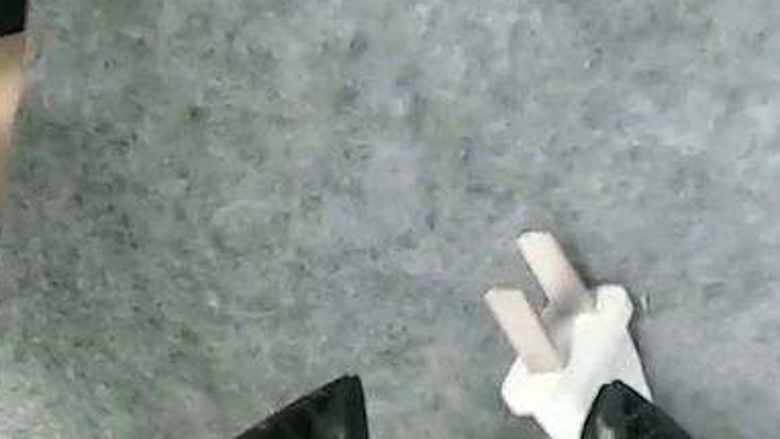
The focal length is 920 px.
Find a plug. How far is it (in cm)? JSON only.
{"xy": [578, 356], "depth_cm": 14.7}
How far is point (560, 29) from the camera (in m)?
0.134
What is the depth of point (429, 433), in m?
0.167
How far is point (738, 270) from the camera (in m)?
0.141
